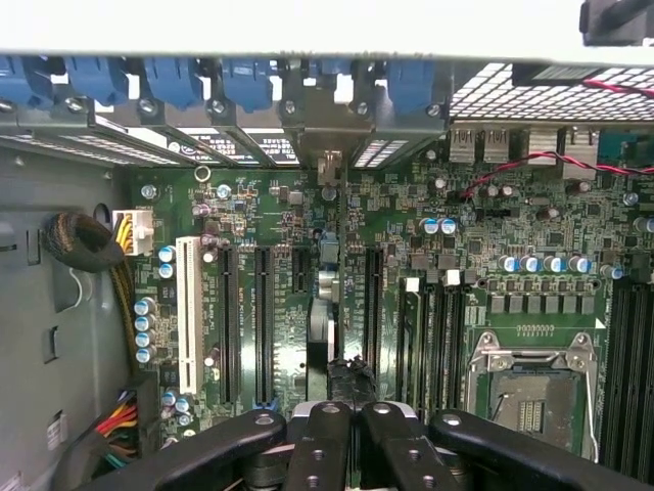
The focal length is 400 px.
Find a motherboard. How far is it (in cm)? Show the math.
Pixel: (468, 299)
Endpoints: (135, 277), (613, 300)
Apparent span = √((613 − 135)² + (300 − 277)²) = 479 px
True span ≈ 27.5 cm
Distance from the camera = focal length × true span / apparent span = 400 × 27.5 / 479 = 23.0 cm
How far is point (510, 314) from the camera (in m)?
0.231
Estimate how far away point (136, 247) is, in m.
0.204
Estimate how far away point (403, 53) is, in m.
0.074
